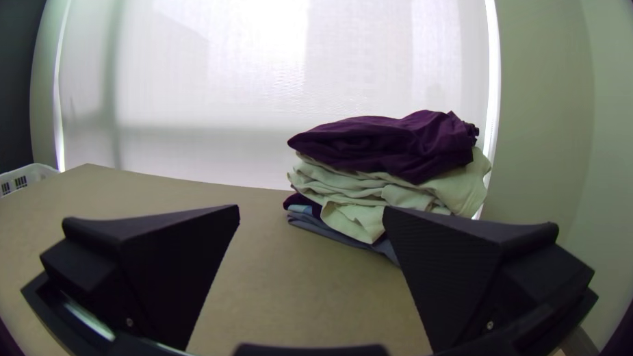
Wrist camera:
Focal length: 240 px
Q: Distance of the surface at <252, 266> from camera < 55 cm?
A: Yes
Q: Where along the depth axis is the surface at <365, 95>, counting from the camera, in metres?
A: 0.581 m
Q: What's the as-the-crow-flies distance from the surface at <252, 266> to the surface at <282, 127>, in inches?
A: 16.1 in
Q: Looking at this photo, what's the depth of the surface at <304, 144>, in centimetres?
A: 37.5 cm
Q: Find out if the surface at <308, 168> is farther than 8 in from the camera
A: Yes
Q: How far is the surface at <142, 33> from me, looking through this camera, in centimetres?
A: 52.1 cm
